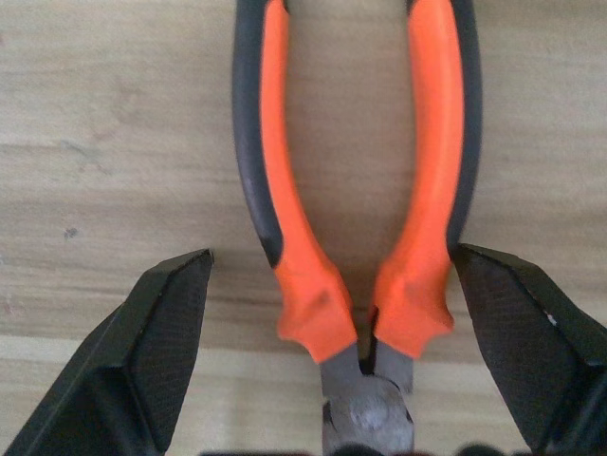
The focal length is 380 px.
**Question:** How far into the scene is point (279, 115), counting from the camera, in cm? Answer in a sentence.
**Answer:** Seen from the camera, point (279, 115) lies at a depth of 8.5 centimetres.

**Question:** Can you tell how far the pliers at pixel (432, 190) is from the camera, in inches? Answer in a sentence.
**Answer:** The pliers at pixel (432, 190) sits 3.4 inches from the camera.

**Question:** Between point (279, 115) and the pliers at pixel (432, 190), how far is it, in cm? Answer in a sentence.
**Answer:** The distance from the pliers at pixel (432, 190) to point (279, 115) is 3.9 centimetres.

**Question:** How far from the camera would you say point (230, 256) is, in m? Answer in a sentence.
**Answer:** From the viewpoint of this photo, point (230, 256) is 0.106 metres away.

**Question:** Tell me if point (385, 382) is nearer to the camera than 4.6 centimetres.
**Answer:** no

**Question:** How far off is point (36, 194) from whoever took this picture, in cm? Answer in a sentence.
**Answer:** Relative to the camera, point (36, 194) sits at a depth of 10.6 centimetres.

